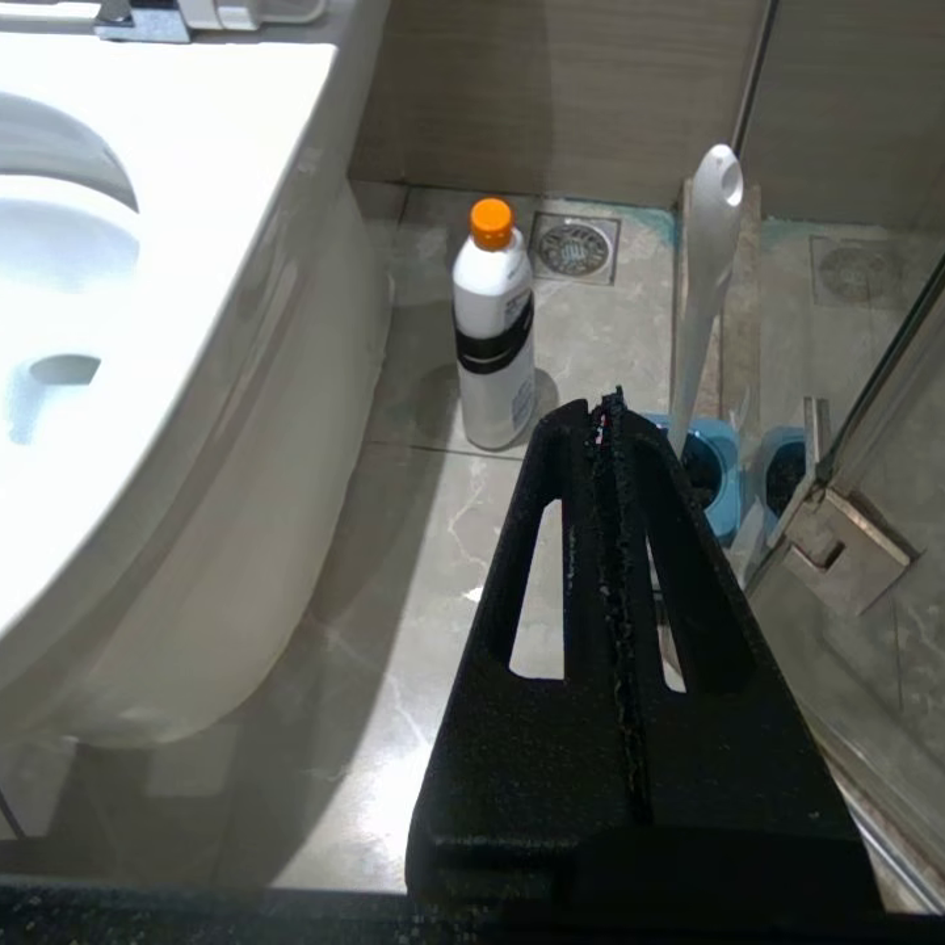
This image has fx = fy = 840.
How wide is the cleaner bottle where the fingers would close on it (m)? Just the number. -> 0.069
